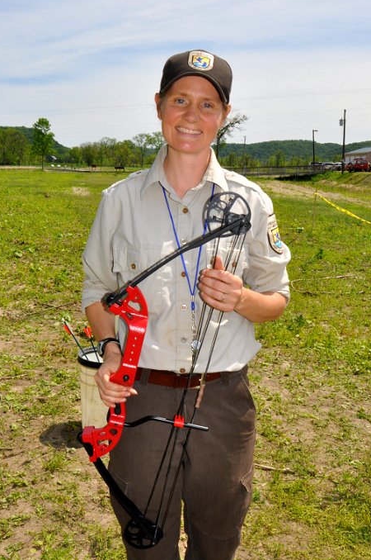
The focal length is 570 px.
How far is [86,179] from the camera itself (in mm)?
66690

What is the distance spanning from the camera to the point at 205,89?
106 inches

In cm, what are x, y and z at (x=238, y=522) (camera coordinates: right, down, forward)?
(27, 124, 288)

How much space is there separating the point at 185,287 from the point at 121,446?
86 centimetres

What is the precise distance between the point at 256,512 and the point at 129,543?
2241mm

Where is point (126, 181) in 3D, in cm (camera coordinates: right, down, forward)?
(-29, -48, 286)

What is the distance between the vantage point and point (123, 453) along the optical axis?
281cm

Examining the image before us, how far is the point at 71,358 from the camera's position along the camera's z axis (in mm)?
7940

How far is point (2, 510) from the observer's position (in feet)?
15.4

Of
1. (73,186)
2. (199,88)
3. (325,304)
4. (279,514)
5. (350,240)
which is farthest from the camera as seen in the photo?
(73,186)

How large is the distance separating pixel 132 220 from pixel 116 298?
423 millimetres

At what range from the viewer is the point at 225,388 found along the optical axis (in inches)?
110

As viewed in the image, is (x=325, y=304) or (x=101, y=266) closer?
(x=101, y=266)

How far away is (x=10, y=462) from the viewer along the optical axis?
17.7 feet

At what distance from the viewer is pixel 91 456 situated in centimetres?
288

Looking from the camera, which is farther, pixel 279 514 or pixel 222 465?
pixel 279 514

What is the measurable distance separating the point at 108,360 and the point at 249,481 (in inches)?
37.8

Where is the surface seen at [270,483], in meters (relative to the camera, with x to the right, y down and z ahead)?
(0.78, 1.87, 5.21)

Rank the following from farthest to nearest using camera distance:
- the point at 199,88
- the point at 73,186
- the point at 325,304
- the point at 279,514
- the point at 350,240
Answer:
the point at 73,186
the point at 350,240
the point at 325,304
the point at 279,514
the point at 199,88

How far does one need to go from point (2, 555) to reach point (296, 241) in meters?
16.3

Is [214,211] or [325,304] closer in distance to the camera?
[214,211]

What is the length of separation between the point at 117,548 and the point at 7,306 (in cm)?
663

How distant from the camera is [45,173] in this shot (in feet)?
260
